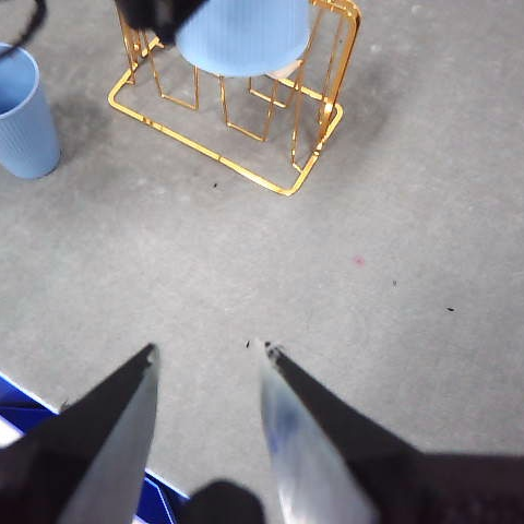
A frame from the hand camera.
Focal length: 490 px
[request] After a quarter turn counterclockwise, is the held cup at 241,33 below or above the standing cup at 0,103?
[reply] above
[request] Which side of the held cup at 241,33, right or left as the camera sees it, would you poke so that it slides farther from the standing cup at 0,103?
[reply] left
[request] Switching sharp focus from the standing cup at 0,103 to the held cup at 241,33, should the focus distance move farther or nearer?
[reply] nearer
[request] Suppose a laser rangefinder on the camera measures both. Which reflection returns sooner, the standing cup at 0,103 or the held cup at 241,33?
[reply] the held cup
